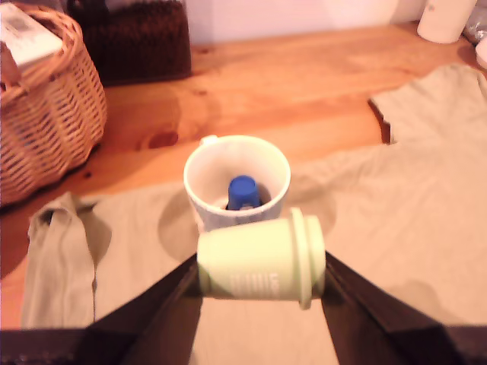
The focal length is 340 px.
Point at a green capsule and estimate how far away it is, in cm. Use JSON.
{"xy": [262, 259], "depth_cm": 10.9}
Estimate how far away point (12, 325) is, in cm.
26.0
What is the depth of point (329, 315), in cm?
10.9
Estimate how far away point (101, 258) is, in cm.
29.3
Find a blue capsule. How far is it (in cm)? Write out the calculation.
Position in the image: (243, 192)
Endpoints: (228, 194), (258, 189)
Apparent size = √((258 - 228)² + (194 - 189)²) = 30 px
Physical size ≈ 2.6 cm
Distance = focal length × physical size / apparent size = 340 × 2.6 / 30 = 29.5 cm
